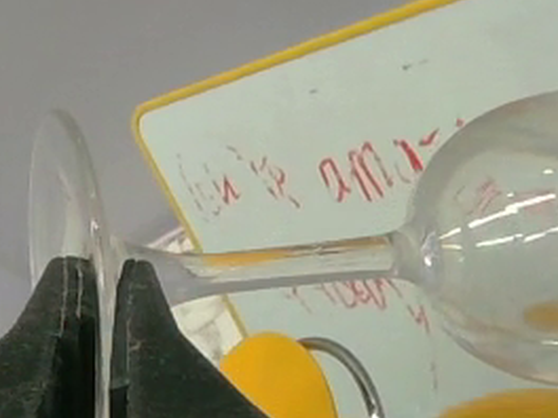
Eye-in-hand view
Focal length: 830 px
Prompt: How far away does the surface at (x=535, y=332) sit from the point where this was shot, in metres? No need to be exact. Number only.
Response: 0.18

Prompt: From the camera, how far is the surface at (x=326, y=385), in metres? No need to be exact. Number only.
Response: 0.23

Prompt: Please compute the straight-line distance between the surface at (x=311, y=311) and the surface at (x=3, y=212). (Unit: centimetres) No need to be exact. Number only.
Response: 45

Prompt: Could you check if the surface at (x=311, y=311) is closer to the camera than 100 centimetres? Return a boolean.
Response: true

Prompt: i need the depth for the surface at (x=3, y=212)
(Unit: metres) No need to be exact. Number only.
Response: 0.89

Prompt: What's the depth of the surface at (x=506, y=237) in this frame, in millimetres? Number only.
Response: 186

